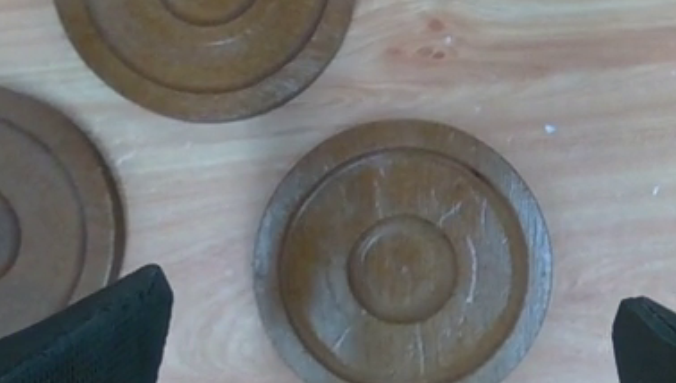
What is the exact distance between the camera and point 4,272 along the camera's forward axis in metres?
0.29

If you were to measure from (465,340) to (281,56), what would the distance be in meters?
0.12

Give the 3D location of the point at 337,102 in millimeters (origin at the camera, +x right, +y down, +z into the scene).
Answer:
(0, -33, 292)

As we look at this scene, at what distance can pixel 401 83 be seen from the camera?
0.29 metres

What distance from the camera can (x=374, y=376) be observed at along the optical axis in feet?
0.94

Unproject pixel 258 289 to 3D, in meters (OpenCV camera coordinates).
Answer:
(-0.029, 0.036, 0.289)

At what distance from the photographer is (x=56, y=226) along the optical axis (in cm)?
29.2

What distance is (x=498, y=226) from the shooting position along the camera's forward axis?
11.20 inches

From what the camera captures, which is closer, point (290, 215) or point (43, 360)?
point (43, 360)

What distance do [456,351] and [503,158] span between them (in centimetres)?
7.4

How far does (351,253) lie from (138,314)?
6.18 inches

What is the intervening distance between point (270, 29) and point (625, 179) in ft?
0.47

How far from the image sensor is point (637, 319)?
0.435ft

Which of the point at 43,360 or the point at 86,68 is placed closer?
the point at 43,360

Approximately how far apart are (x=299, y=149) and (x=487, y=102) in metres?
0.07

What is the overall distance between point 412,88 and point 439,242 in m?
0.06

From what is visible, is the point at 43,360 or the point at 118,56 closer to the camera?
the point at 43,360

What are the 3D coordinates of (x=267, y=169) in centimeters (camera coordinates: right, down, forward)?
(-2.6, -0.8, 29.3)

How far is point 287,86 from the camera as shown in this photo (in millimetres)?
289

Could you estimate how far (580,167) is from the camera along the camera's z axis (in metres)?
0.29

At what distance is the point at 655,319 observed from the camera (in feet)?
0.41
